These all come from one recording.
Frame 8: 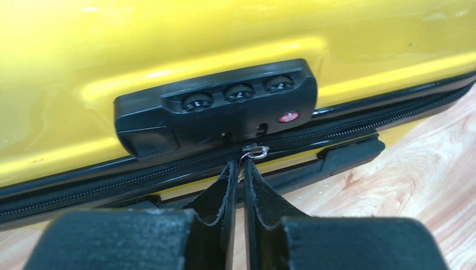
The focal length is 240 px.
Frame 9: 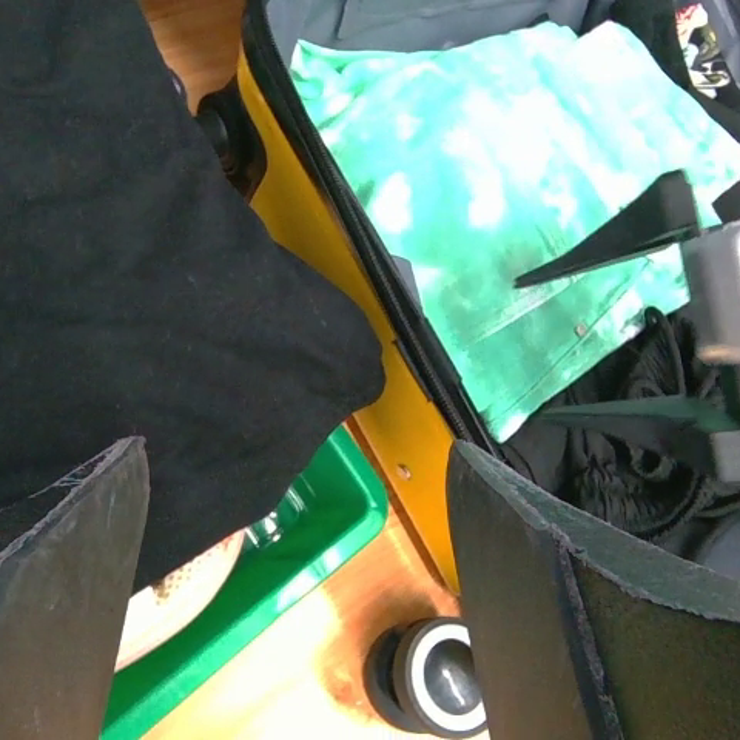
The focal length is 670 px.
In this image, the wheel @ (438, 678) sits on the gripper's right.
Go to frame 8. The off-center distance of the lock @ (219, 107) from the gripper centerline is 0.7 centimetres left.
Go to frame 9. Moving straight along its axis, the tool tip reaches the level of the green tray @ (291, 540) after 5.3 centimetres.
